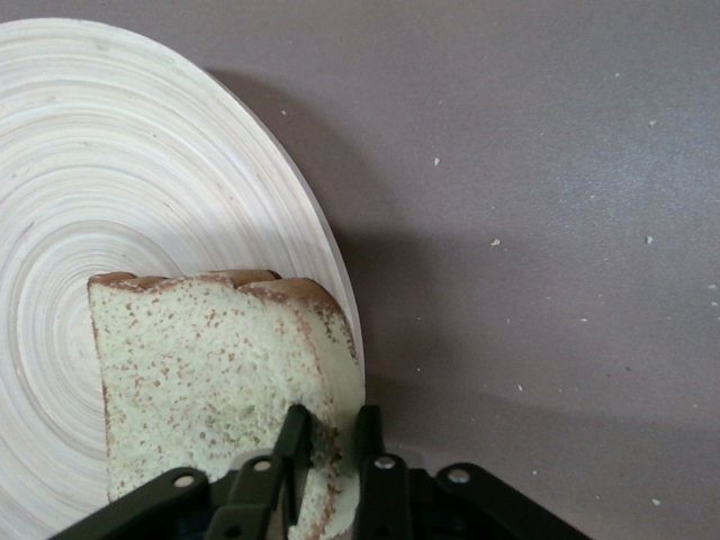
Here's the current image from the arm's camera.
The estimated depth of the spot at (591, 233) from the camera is 0.175 meters.
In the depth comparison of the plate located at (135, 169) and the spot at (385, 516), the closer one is the spot at (385, 516).
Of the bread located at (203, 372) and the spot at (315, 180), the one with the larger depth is the spot at (315, 180).
